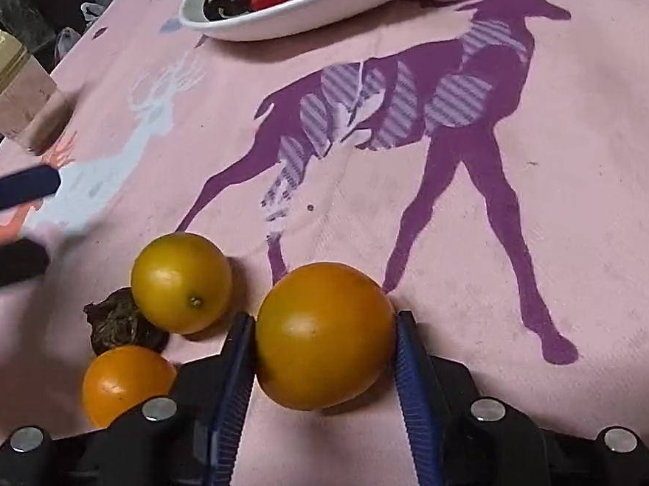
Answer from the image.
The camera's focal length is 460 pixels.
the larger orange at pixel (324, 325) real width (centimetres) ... 4
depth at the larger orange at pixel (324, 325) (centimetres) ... 11
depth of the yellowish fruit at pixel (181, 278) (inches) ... 6
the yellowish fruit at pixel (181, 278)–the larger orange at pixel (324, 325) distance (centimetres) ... 6
